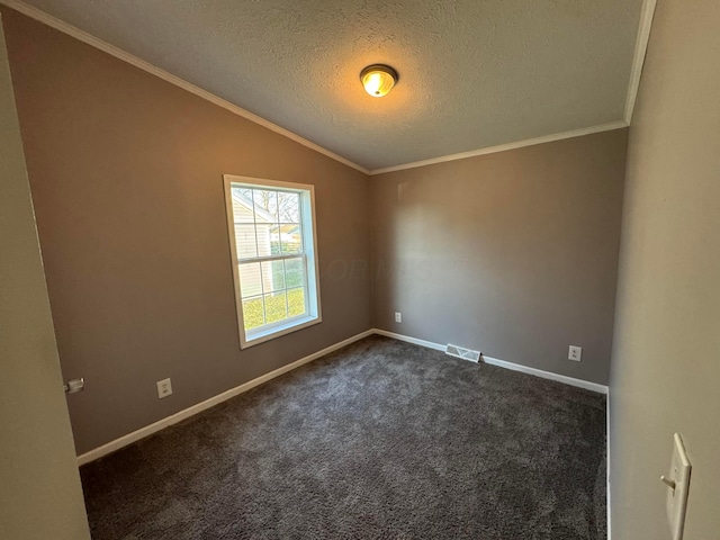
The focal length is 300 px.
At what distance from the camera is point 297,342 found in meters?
3.02

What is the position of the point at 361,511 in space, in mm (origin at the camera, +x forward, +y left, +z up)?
(1468, -8, -1193)

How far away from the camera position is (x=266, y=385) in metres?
2.69

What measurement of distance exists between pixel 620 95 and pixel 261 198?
271cm

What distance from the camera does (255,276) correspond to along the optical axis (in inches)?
109

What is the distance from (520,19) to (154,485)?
118 inches

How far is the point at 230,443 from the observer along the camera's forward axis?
1.96 m

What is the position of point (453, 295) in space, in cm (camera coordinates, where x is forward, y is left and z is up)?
(312, -99, -27)

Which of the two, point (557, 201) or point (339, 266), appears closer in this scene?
point (557, 201)

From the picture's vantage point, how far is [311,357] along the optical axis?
3160 mm

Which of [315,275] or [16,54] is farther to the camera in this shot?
[315,275]

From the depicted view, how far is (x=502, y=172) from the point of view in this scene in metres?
2.67

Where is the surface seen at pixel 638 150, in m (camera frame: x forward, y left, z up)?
(1.35, -1.27, 0.55)

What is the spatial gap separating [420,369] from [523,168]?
205 centimetres

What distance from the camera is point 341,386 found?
8.65 feet

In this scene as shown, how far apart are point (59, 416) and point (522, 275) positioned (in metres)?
2.95

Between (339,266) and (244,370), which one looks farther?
(339,266)

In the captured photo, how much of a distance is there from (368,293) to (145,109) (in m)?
2.76

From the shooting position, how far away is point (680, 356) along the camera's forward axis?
1.55 ft

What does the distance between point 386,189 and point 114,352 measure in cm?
289

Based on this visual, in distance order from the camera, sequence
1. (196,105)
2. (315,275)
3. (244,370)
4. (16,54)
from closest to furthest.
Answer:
(16,54) → (196,105) → (244,370) → (315,275)

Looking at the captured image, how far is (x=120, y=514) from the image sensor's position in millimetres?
1487

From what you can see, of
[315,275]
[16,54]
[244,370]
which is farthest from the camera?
[315,275]
